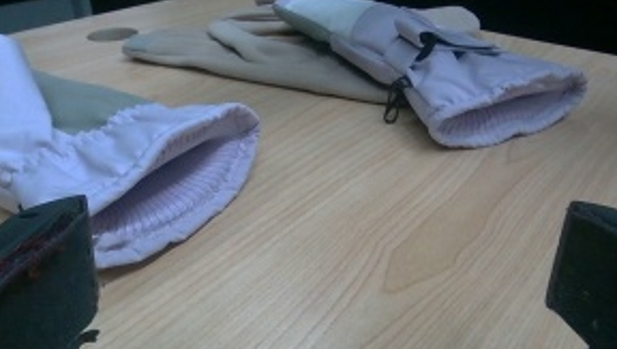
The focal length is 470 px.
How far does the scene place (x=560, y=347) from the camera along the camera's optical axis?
160mm

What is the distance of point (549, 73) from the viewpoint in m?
0.278

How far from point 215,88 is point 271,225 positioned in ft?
0.549

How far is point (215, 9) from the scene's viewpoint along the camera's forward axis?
0.550 m

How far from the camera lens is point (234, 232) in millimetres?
205

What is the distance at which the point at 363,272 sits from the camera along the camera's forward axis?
188mm

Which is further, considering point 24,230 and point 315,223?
point 315,223

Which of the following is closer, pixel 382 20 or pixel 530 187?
pixel 530 187

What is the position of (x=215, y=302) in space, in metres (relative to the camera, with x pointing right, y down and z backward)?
(-0.035, 0.048, -0.170)

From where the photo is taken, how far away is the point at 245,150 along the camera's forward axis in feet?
0.794

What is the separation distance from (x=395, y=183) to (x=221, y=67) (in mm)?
184

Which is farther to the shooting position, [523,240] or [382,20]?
[382,20]

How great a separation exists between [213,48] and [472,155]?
0.223m

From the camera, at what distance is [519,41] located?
1.489ft

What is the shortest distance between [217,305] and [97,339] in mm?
43

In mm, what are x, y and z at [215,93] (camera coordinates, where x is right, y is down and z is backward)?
(-68, -59, -339)

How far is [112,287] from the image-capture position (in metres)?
0.173

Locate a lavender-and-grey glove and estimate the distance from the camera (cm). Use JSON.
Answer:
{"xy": [69, 146], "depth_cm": 20.0}

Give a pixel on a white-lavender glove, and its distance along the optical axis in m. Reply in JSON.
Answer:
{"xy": [455, 71], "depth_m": 0.274}
